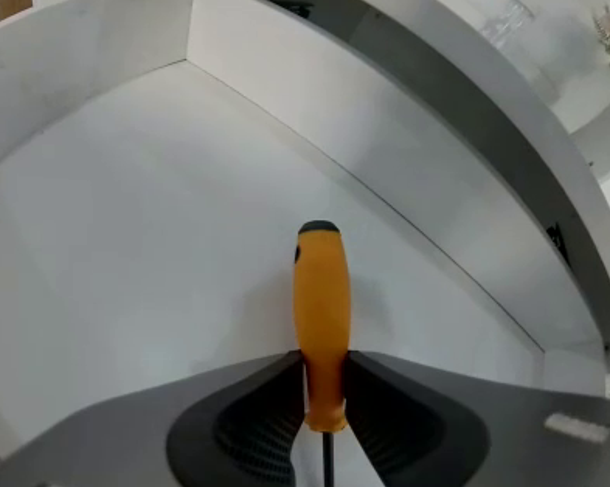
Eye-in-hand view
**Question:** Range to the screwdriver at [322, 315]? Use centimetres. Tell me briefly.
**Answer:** Roughly 9.7 centimetres from the viewpoint.

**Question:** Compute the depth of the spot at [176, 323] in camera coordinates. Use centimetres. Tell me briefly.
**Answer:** Depth: 10.4 centimetres.

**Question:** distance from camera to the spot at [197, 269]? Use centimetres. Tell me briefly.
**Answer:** Somewhere near 11.9 centimetres.

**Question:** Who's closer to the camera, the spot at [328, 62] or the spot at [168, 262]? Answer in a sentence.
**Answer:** The spot at [168, 262] is closer.

